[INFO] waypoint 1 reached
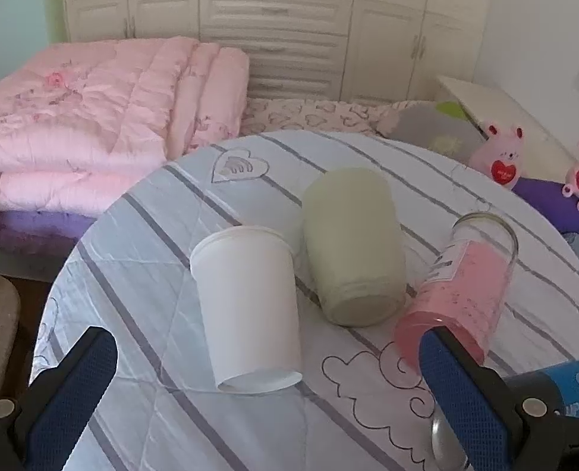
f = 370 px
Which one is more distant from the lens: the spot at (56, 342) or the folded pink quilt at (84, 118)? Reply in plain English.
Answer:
Between the spot at (56, 342) and the folded pink quilt at (84, 118), the object deeper in the scene is the folded pink quilt at (84, 118).
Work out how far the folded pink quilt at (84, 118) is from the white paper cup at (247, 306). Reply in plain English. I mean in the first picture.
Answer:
The segment joining the folded pink quilt at (84, 118) and the white paper cup at (247, 306) has a length of 81.5 centimeters.
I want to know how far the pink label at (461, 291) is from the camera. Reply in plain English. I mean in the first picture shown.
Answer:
The camera is separated from the pink label at (461, 291) by 21.8 centimeters.
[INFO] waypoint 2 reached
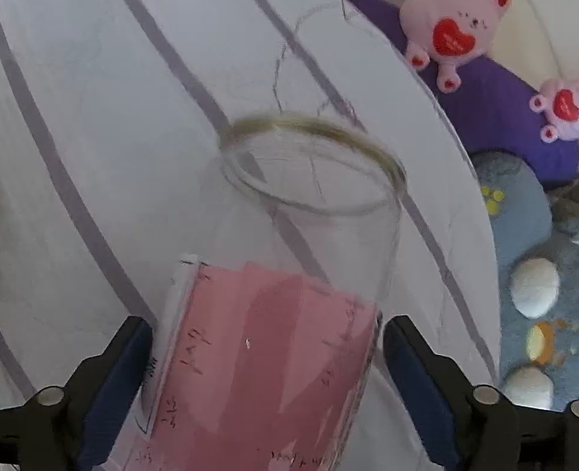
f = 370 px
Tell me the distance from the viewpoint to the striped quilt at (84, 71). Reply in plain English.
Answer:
The striped quilt at (84, 71) is at a depth of 13.0 centimeters.
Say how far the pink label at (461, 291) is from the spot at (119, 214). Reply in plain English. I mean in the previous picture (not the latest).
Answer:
In the real scene, the pink label at (461, 291) and the spot at (119, 214) are separated by 29.8 centimeters, point to point.
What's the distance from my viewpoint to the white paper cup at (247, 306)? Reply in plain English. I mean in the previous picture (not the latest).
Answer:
The depth of the white paper cup at (247, 306) is 20.9 centimeters.
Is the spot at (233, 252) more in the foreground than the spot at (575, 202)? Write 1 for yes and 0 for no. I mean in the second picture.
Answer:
1
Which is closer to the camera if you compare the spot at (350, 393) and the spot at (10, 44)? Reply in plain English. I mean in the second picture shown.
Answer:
Between the spot at (350, 393) and the spot at (10, 44), the one that comes first in depth is the spot at (350, 393).
